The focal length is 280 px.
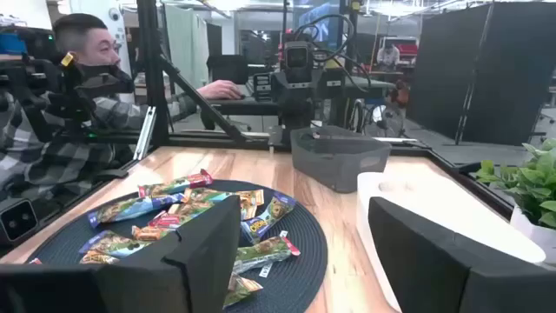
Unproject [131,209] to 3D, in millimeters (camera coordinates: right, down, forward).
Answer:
(-220, 77, 423)

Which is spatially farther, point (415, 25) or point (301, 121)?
point (415, 25)

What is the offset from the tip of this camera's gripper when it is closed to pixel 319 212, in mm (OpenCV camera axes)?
(58, 71, 362)

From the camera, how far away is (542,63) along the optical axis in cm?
310.3

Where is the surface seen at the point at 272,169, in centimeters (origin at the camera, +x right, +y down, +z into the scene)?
(-1.3, 2.5, 64.0)

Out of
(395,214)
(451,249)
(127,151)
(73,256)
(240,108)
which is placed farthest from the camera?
(240,108)

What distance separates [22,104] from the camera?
55.4cm

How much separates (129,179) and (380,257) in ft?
1.889

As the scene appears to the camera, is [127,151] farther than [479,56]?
No

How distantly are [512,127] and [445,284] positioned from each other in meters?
4.398

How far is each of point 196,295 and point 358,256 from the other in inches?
13.57

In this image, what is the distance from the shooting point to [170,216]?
411 mm

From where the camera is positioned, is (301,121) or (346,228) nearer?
(346,228)

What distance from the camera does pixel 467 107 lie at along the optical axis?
11.497 ft

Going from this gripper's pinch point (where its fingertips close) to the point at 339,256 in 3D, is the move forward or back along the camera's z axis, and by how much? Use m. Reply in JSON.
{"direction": "forward", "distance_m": 0.260}

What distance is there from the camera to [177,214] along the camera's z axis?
415 millimetres

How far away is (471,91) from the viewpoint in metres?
3.430

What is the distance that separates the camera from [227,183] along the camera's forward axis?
22.17 inches

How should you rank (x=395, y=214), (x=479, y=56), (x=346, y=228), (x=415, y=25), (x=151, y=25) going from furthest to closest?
(x=415, y=25)
(x=479, y=56)
(x=151, y=25)
(x=346, y=228)
(x=395, y=214)

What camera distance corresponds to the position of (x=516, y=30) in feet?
10.238

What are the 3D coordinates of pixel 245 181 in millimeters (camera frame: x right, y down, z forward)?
(-66, 45, 571)

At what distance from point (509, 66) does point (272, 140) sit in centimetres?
377.5

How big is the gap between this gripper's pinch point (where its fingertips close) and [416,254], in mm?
44

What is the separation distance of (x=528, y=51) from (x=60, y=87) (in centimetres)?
425.3

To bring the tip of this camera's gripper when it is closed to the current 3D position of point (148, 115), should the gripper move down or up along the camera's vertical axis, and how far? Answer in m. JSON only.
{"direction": "up", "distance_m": 0.130}

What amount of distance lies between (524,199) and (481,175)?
0.256 feet

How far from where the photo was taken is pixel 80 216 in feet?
1.422
